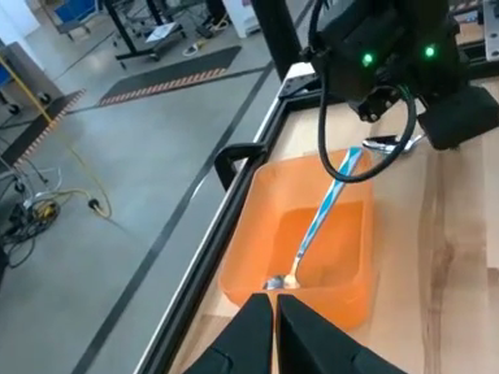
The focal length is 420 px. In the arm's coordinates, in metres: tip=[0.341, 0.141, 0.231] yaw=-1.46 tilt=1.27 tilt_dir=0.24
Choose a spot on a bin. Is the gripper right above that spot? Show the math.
Bin: at (290, 183)
Going straight down, the gripper lands: below the image
Offset right in the image ≈ -0.018 m
Offset up in the image ≈ 0.348 m
Image right, in the arm's axes = (cos(yaw), sin(yaw)) = (cos(-1.46), sin(-1.46)) = (0.111, -0.994)
Image up, in the arm's axes = (-sin(yaw), cos(yaw)) = (0.994, 0.111)
Move = offset right × image right + offset up × image up = -0.018 × (0.111, -0.994) + 0.348 × (0.994, 0.111) = (0.344, 0.057) m
Goal = tip + move = (0.341, 0.141) + (0.344, 0.057) = (0.685, 0.198) m
Distance to move = √(0.344² + 0.057²) = 0.349 m
Lined up (within 0.02 m)? 0.349 ≥ 0.02, so no
